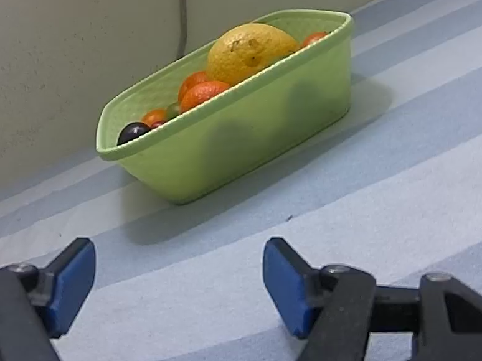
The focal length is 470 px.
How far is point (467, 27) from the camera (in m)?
0.29
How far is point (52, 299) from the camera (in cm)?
8.9
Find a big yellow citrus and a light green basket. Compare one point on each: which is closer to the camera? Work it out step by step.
Big yellow citrus: at (251, 53), depth: about 29.1 cm
Light green basket: at (238, 137), depth: about 26.1 cm
Depths: 26.1 < 29.1
Closer: light green basket
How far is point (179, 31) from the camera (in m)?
0.52
